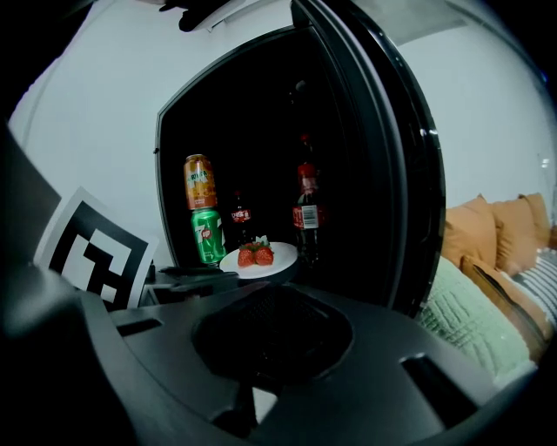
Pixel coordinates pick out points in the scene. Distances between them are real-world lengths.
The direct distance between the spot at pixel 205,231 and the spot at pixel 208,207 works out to 46 mm.
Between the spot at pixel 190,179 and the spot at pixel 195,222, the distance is 83 mm.
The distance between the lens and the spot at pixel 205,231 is 235 mm.
